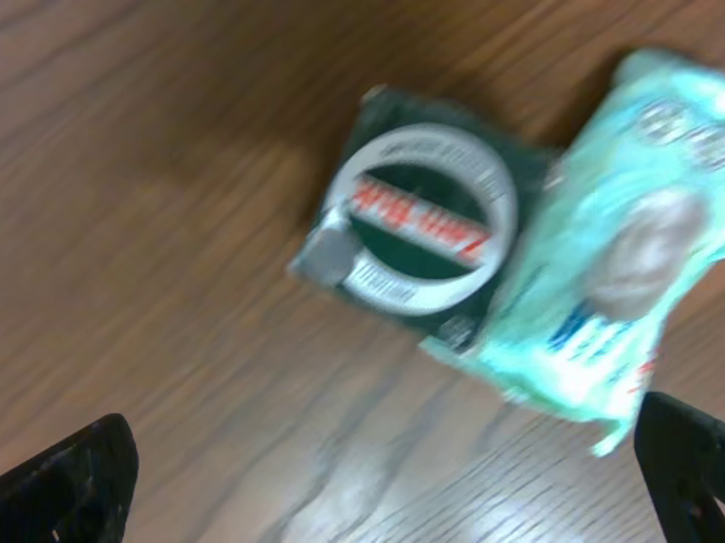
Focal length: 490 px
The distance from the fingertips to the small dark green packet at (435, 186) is 82 millimeters.
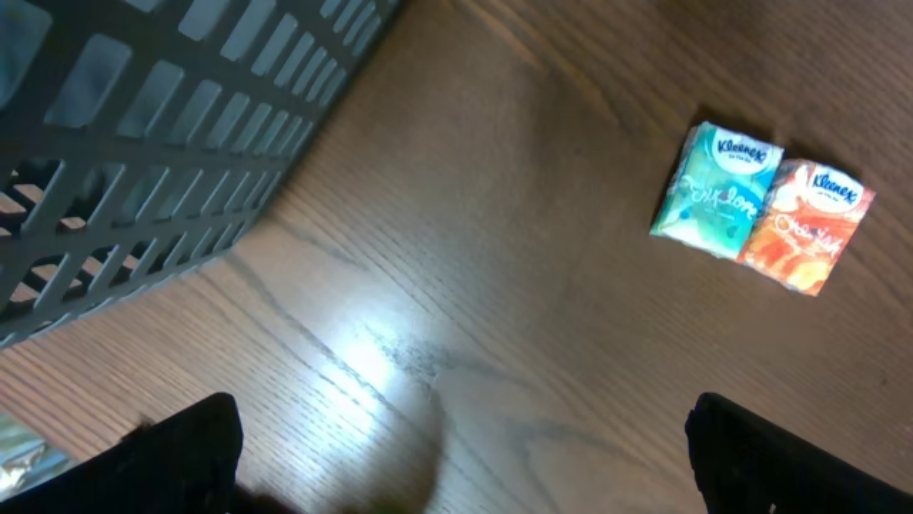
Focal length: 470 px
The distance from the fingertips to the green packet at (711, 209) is 253 millimeters.
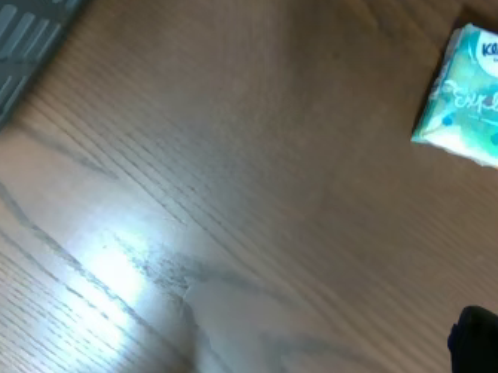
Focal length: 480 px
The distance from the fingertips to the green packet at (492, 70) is 264 millimeters.
